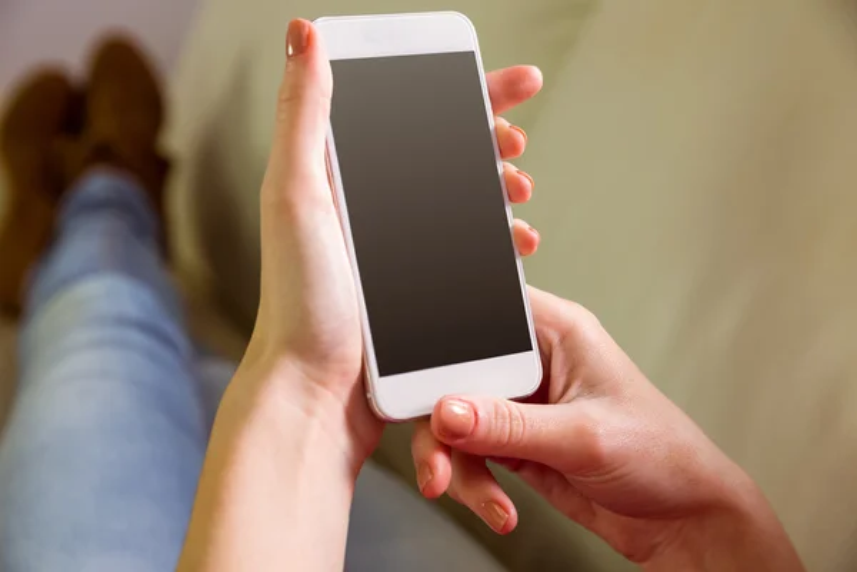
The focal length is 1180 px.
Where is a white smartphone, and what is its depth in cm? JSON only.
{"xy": [427, 213], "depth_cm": 41.2}
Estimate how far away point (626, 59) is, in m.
0.459
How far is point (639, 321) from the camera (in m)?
0.453
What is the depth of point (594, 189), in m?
0.467
